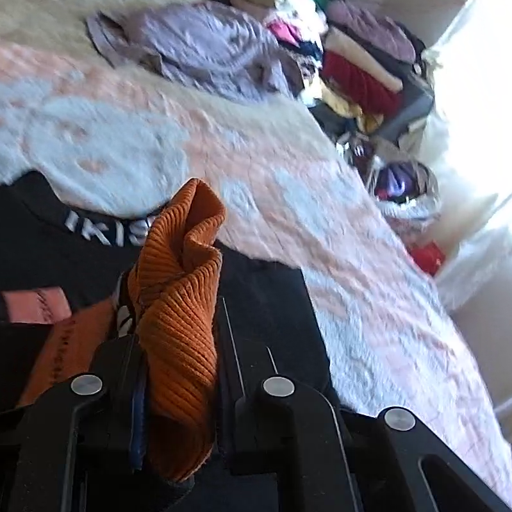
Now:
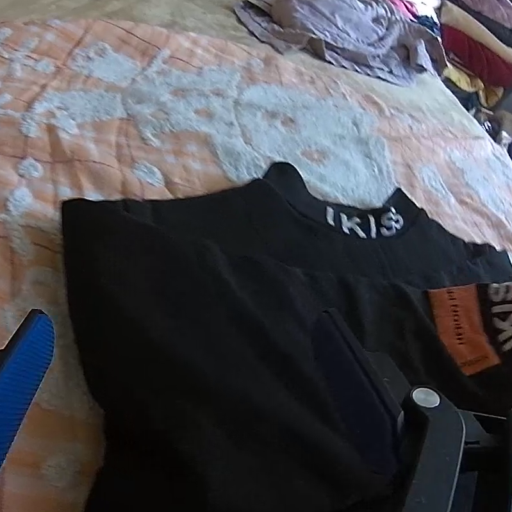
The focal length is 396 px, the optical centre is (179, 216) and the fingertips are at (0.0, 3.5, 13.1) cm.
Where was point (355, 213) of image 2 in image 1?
[104, 220]
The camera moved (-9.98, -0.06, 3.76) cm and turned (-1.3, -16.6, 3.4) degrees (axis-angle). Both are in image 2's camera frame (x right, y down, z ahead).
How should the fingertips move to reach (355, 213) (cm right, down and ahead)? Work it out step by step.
In image 1: (104, 220)
Lens distortion: too large to triangulate
Depth by eye: about 27.8 cm
Right of the camera: about 13.3 cm
Down from the camera: about -0.3 cm
Offset = (right, down, depth) - fingertips = (13.3, -0.3, 27.8) - (0.0, 3.5, 13.1) = (13.3, -3.8, 14.7) cm
Would closing now pinch that exact spot? no
